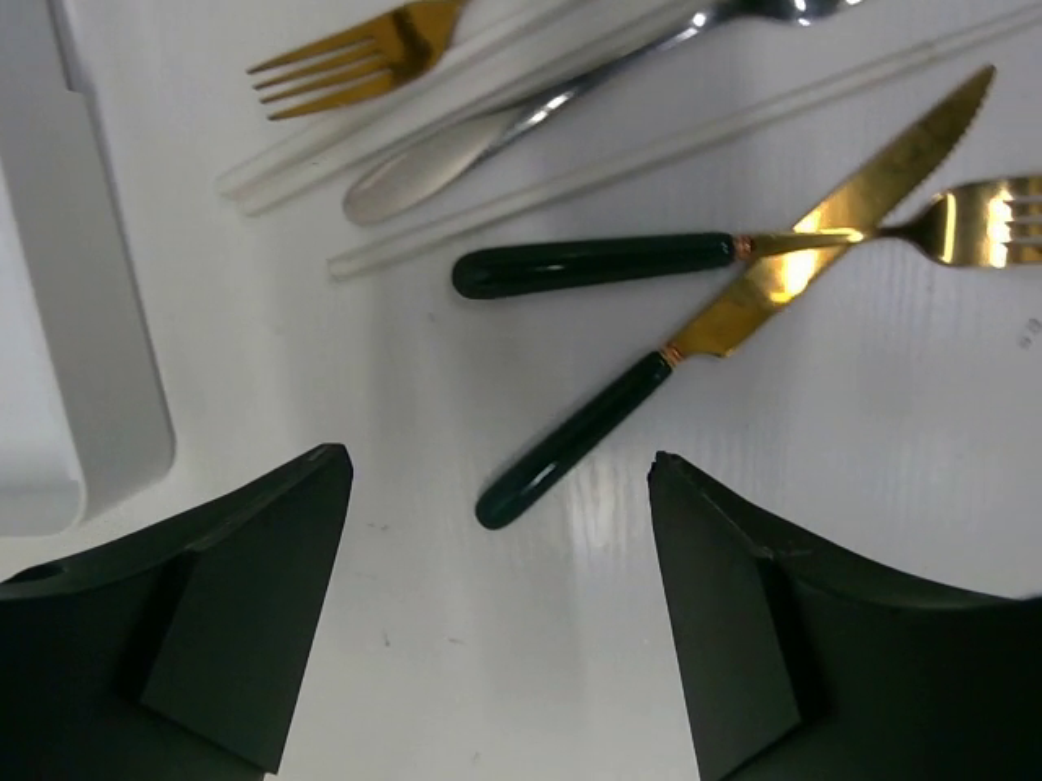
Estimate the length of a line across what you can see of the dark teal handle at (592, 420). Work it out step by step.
Physical size ≈ 8.0 cm
Edge pixels: (480, 523), (661, 358)
Size in pixels = √((661 - 480)² + (523 - 358)²) = 245 px
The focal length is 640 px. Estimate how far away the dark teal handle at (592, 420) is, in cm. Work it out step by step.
Distance = focal length · physical size / size in pixels = 640 · 8.0 / 245 = 20.9 cm
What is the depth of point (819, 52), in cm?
17.5
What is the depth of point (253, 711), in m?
0.102
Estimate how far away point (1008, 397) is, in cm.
19.1
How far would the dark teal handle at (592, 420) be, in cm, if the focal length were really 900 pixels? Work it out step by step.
Distance = focal length · physical size / size in pixels = 900 · 8.0 / 245 = 29.4 cm
